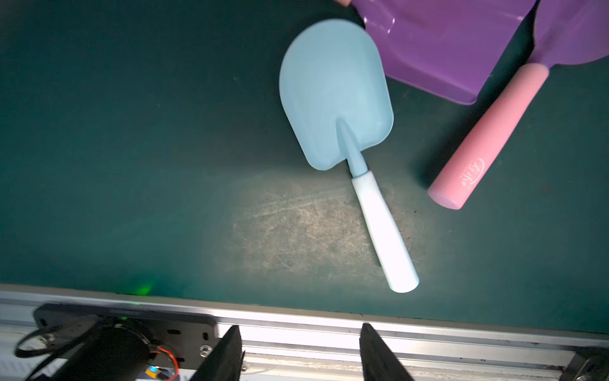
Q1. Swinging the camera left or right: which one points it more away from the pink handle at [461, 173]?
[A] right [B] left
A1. B

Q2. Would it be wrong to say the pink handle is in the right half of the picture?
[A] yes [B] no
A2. B

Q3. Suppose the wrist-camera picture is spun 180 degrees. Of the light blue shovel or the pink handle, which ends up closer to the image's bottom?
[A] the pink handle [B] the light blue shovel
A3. B

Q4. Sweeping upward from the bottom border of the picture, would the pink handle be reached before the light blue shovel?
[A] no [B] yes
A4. B

